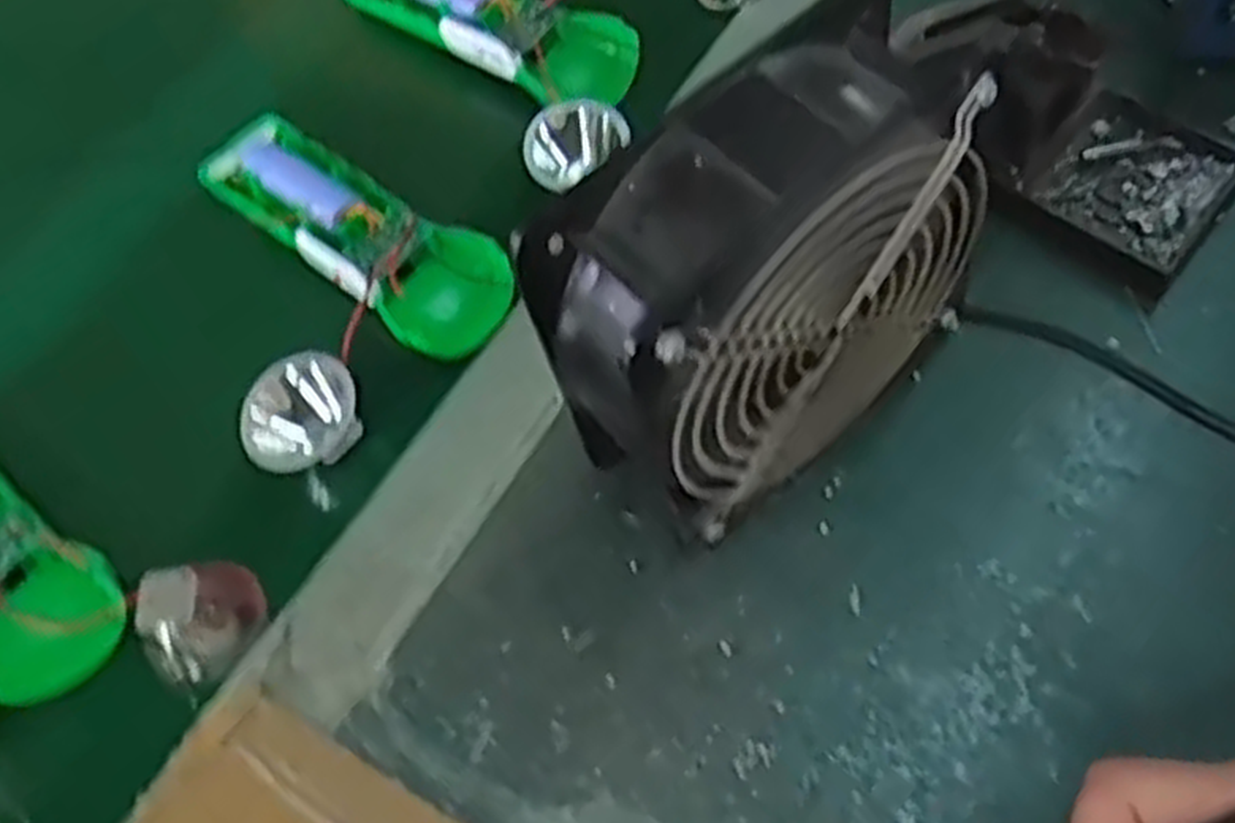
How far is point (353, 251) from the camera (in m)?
0.459
